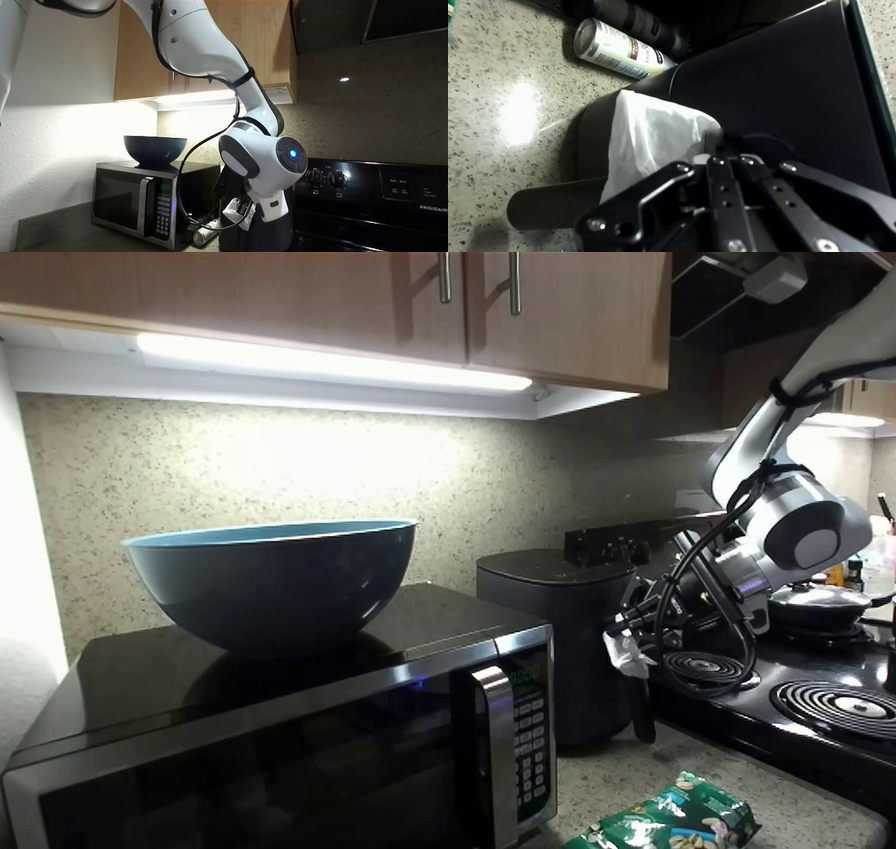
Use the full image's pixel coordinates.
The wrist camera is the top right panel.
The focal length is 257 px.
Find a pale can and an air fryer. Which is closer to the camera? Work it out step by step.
Pale can: pixel (623, 48), depth: about 34.0 cm
Air fryer: pixel (774, 87), depth: about 16.3 cm
Compare the depths: 16.3 < 34.0
Answer: air fryer
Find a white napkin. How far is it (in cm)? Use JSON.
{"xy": [661, 130], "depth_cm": 17.1}
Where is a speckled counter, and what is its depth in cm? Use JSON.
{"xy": [493, 70], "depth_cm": 25.9}
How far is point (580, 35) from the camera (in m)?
0.327
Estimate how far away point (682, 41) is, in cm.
46.3
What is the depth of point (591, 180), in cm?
18.0
